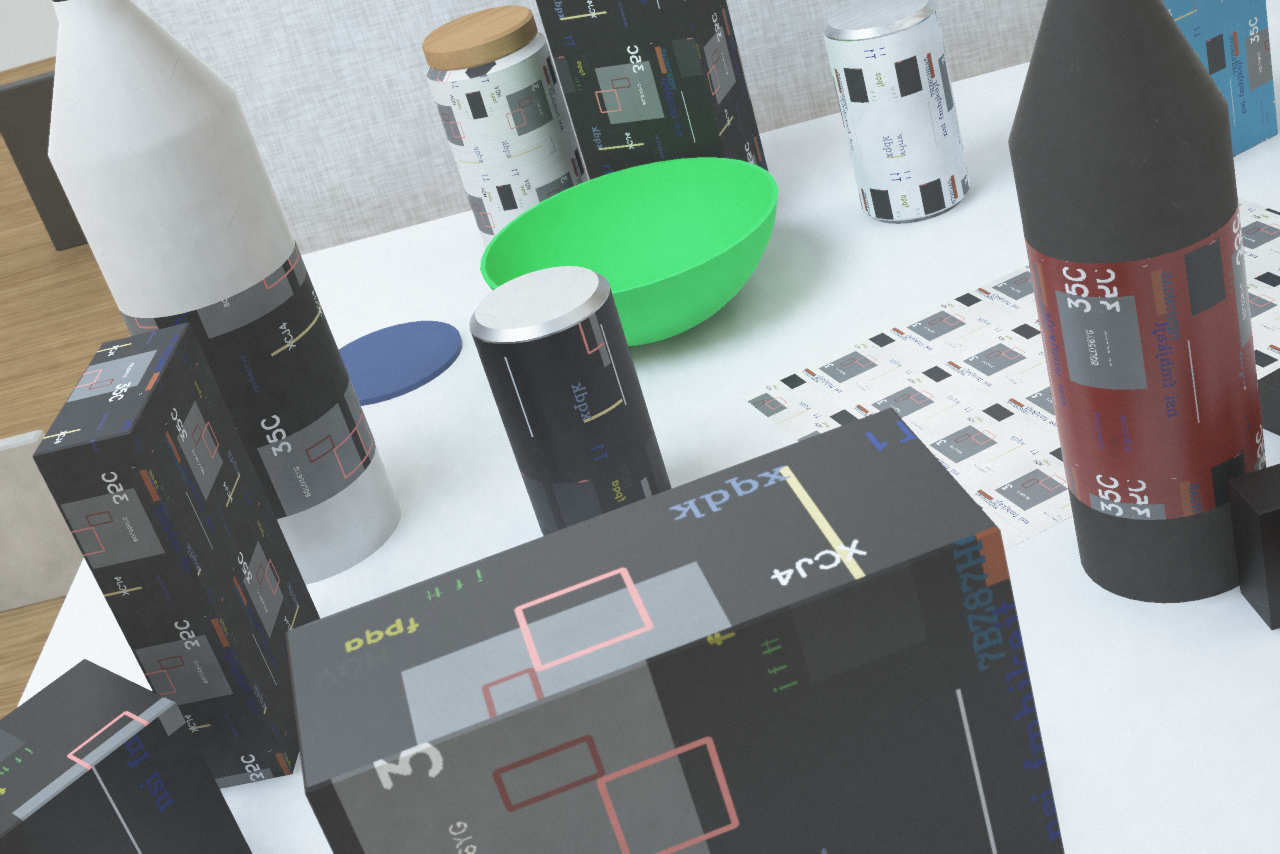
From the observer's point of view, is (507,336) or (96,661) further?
(96,661)

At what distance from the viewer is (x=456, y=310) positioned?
110.4cm

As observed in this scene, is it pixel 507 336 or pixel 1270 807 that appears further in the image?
pixel 507 336

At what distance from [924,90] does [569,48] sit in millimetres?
216

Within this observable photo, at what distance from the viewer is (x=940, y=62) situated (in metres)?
1.00

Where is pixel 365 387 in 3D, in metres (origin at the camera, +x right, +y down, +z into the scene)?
(-0.162, -0.023, 1.032)

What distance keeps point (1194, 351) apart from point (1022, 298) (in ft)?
0.98

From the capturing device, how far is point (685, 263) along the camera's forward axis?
105.7 cm

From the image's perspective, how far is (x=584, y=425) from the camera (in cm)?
78.0

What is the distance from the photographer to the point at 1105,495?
2.188ft

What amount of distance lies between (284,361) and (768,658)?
48.5cm

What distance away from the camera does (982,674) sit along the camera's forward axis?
15.58 inches

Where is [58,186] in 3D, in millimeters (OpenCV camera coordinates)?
(-1196, -495, 3590)

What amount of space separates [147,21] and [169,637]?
0.27 metres

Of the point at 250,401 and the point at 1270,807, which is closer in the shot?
the point at 1270,807

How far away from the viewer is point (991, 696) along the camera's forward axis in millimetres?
399

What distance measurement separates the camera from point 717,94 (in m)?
1.05
